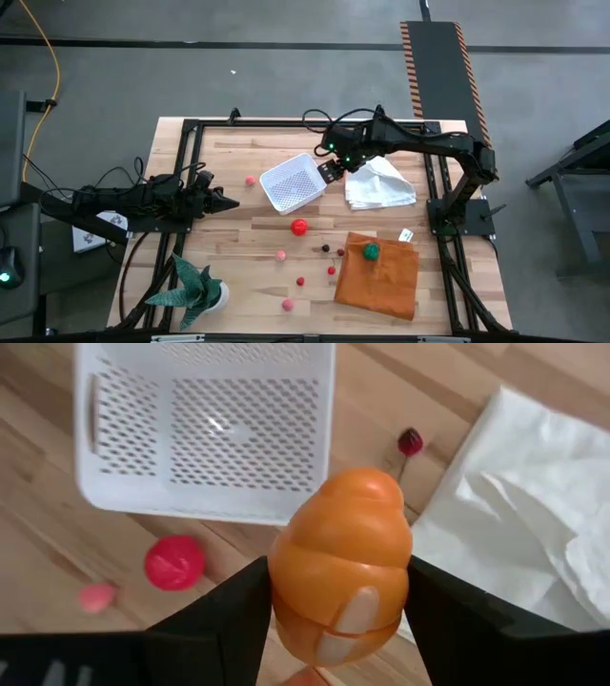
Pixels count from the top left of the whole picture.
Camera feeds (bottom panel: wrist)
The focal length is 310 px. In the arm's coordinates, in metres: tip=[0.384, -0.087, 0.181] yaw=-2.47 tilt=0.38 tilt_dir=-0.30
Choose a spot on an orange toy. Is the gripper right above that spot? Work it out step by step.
Orange toy: at (341, 578)
Going straight down, the gripper lands at: (341, 567)
Gap right in the image ≈ 0.004 m
Gap up in the image ≈ 0.003 m
Image right, in the arm's axes = (cos(yaw), sin(yaw)) = (cos(-2.47), sin(-2.47)) = (-0.783, -0.622)
Image up, in the arm's axes = (-sin(yaw), cos(yaw)) = (0.622, -0.783)
Move = gap right · image right + gap up · image up = 0.004 · (-0.783, -0.622) + 0.003 · (0.622, -0.783) = (-0.001, -0.005) m
Goal = tip + move = (0.384, -0.087) + (-0.001, -0.005) = (0.383, -0.092) m
Distance to move = √((-0.001)² + (-0.005)²) = 0.005 m
Lined up (within 0.02 m)? 0.005 < 0.02, so yes
